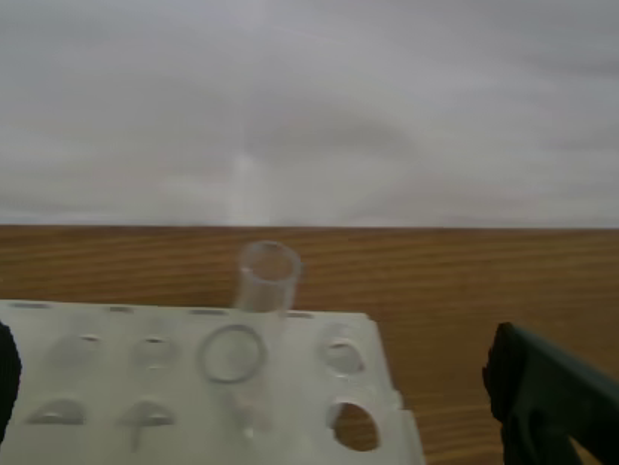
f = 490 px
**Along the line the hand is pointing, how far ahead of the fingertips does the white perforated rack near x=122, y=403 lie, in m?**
~0.028 m

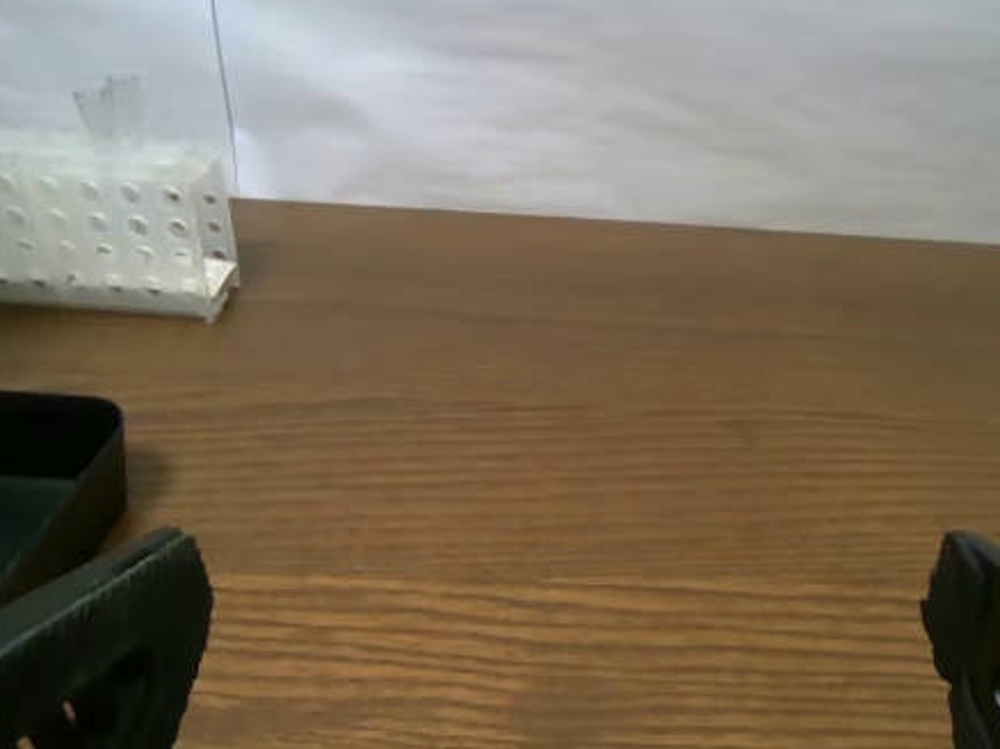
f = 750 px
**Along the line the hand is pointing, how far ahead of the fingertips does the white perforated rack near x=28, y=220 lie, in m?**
~0.322 m

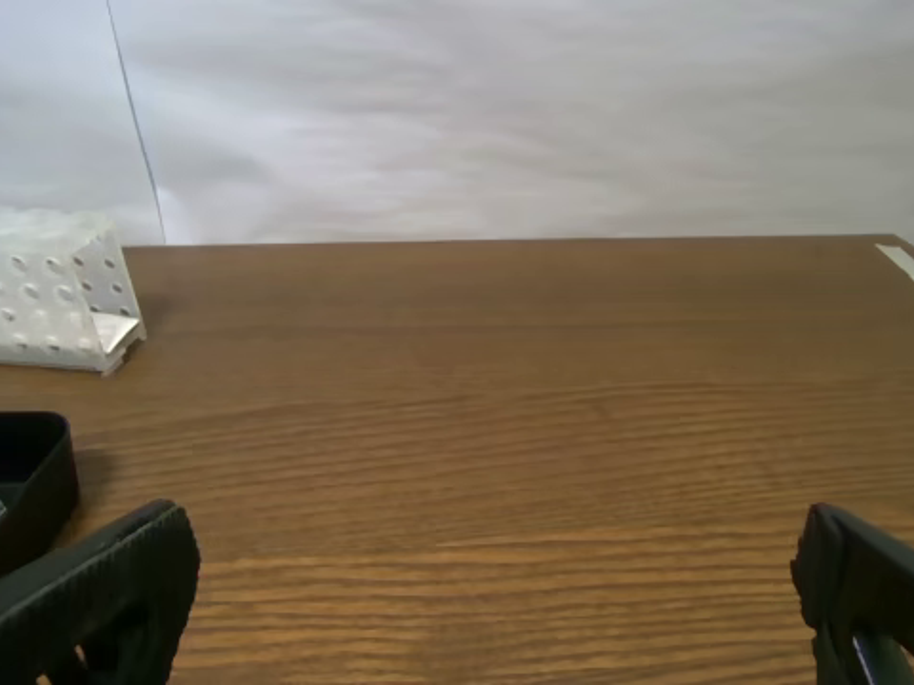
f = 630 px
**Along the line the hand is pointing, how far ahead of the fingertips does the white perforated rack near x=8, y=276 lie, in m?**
~0.287 m

